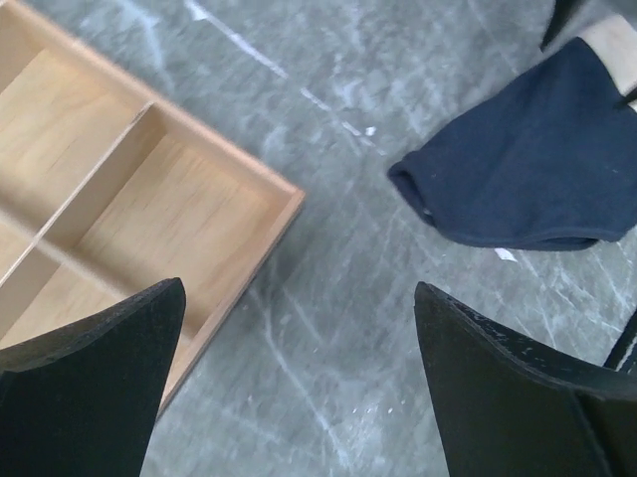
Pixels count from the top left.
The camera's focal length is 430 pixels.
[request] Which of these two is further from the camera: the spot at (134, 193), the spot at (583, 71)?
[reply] the spot at (583, 71)
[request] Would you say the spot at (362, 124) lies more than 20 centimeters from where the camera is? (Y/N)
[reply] Y
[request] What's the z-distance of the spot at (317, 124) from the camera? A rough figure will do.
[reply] 33 centimeters
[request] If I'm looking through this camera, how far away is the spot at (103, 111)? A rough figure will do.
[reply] 31 centimeters
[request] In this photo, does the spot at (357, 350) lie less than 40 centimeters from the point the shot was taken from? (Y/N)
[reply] Y
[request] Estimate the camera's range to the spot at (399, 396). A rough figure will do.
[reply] 31 centimeters
